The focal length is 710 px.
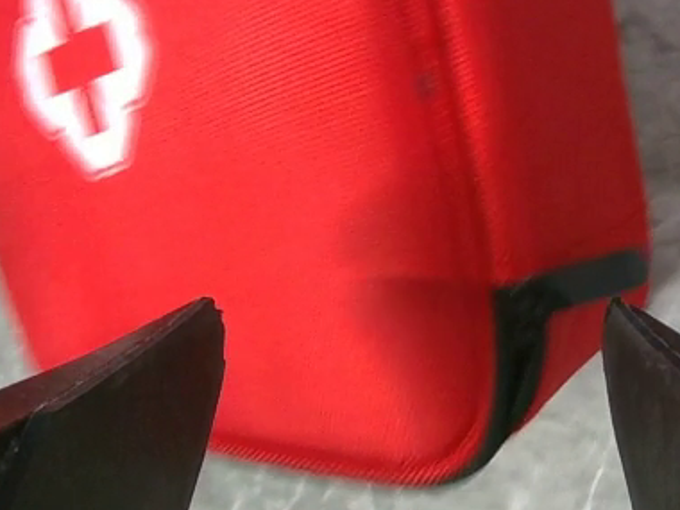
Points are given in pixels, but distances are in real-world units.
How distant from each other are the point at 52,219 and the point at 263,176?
104mm

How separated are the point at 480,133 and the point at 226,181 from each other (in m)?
0.072

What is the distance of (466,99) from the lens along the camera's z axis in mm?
144

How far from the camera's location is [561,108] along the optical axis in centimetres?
16.0

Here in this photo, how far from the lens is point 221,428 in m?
0.224

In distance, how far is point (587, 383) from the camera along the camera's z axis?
9.66 inches

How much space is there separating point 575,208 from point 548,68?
0.110ft

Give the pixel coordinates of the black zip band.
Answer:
(543, 289)

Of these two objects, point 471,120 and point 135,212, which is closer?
point 471,120

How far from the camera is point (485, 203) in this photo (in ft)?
0.490

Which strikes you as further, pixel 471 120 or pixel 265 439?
pixel 265 439

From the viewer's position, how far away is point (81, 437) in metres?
0.097

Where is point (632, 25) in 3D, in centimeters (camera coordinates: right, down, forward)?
(8.9, -7.0, 20.3)

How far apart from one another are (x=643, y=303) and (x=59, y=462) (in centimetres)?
18.2

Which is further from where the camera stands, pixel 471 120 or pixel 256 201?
pixel 256 201

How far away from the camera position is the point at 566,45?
0.163 m

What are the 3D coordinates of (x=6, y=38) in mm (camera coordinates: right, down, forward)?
(-105, -69, 235)

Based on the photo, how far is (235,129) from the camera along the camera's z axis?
0.179 m
